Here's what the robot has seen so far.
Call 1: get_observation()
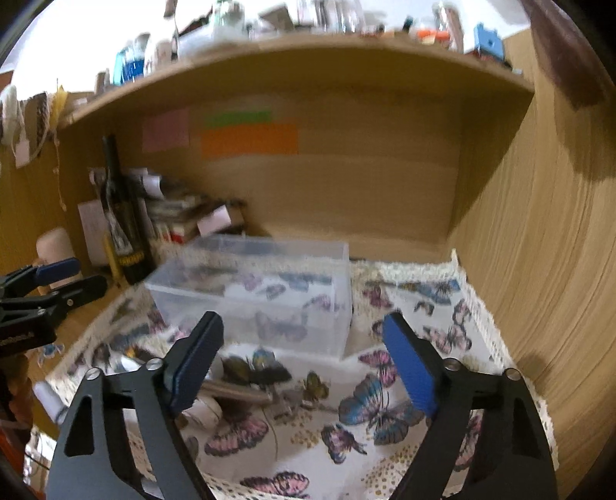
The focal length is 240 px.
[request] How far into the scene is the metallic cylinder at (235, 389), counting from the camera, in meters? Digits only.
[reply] 0.193
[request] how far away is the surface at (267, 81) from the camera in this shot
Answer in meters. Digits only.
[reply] 0.298
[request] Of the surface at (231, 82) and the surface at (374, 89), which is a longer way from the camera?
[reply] surface at (374, 89)
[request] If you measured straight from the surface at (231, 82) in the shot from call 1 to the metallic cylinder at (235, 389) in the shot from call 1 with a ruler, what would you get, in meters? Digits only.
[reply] 0.401
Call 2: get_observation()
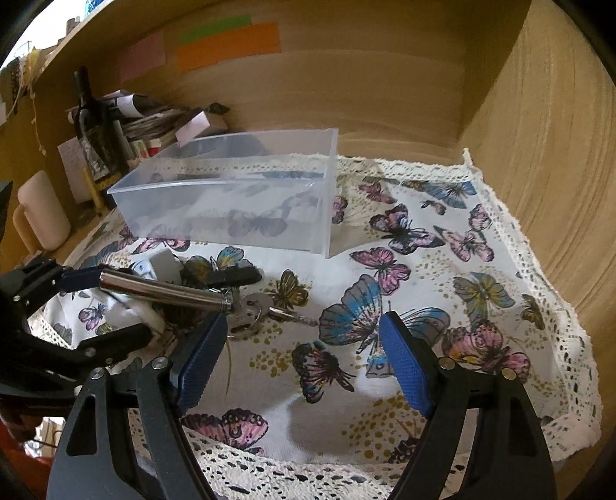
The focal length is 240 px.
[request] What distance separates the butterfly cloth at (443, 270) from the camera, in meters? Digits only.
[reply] 0.184
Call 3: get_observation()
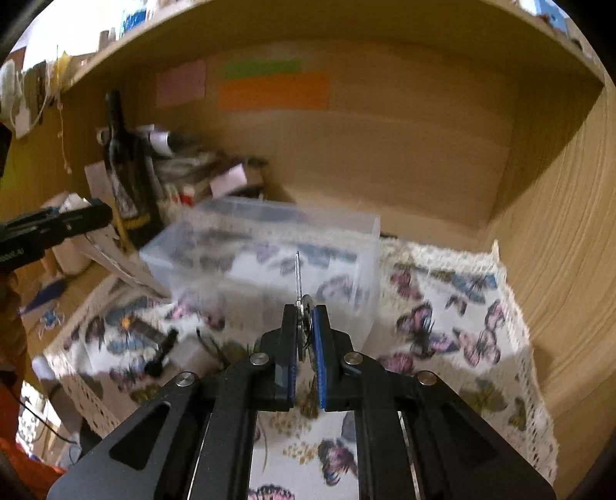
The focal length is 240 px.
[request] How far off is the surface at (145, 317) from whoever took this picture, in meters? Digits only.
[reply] 0.243
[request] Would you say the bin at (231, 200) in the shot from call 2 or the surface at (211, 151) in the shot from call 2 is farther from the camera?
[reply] surface at (211, 151) in the shot from call 2
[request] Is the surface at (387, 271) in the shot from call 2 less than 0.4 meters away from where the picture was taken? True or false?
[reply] true
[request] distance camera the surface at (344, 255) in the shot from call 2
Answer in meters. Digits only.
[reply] 0.213
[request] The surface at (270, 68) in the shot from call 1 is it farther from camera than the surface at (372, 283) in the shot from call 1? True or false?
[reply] false
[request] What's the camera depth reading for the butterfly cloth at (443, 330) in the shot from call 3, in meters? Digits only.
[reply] 0.234
